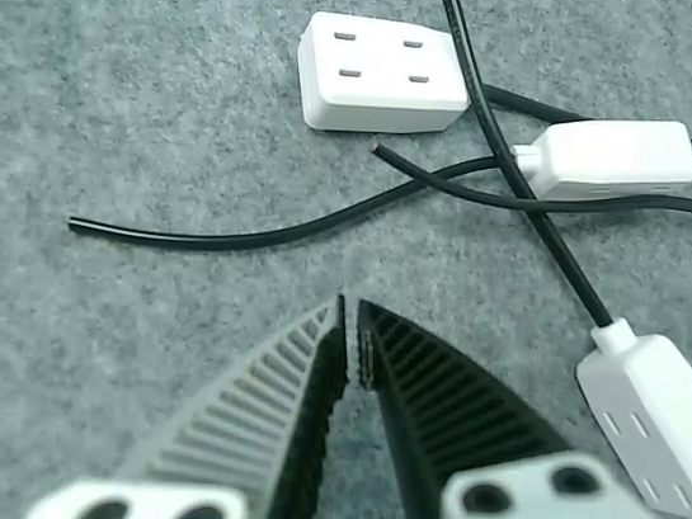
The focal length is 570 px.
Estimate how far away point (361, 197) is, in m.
0.171
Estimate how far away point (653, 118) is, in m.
0.218
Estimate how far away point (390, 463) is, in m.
0.150
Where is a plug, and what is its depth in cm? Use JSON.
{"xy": [373, 75], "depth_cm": 16.0}
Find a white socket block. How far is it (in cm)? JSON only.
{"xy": [582, 160], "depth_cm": 16.7}
